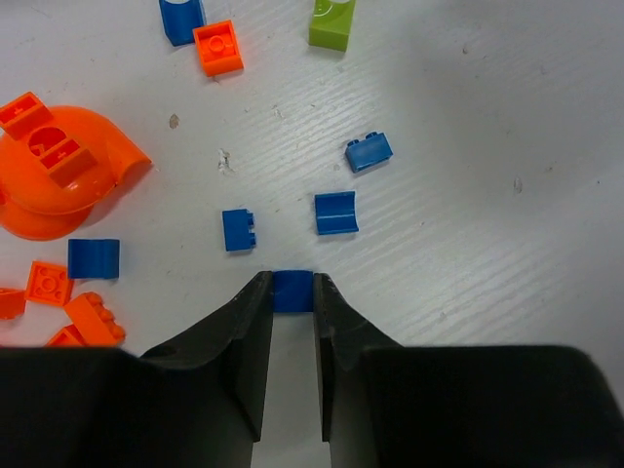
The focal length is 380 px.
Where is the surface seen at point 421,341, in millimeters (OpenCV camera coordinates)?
(44, 41, 154)

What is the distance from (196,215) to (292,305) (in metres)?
0.053

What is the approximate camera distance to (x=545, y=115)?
15.7 cm

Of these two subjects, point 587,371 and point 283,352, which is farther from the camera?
point 283,352

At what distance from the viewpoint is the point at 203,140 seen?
6.15 inches

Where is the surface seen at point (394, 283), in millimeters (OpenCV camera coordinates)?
(33, 18, 155)

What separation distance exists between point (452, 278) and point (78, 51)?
181 millimetres

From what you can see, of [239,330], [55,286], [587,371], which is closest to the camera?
[587,371]

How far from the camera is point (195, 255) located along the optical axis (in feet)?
0.508

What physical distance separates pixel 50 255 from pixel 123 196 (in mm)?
38

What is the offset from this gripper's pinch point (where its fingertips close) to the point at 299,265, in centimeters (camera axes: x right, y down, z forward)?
(0.0, -0.6, 0.5)

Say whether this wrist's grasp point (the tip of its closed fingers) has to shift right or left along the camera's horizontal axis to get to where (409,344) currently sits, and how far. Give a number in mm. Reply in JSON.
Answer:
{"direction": "right", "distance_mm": 44}

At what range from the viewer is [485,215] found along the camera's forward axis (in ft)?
0.512

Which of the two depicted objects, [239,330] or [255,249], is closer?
[239,330]

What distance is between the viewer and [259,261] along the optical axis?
15.5 centimetres

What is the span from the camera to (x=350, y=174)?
0.156 m

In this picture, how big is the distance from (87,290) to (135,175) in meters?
0.051

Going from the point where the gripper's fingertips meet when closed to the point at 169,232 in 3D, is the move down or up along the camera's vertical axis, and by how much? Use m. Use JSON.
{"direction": "up", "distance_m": 0.019}

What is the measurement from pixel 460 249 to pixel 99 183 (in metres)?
0.143

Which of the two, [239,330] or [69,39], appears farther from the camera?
[69,39]

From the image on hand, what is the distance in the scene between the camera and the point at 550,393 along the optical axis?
0.032 metres

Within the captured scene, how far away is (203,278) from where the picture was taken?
15.4 centimetres

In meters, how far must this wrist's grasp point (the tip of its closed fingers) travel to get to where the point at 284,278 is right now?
0.006

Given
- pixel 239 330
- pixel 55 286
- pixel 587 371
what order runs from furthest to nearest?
pixel 55 286 → pixel 239 330 → pixel 587 371

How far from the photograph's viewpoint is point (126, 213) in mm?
155

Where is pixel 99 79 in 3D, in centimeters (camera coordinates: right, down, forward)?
(-8.9, -6.6, 15.7)

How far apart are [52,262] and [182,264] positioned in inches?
2.11
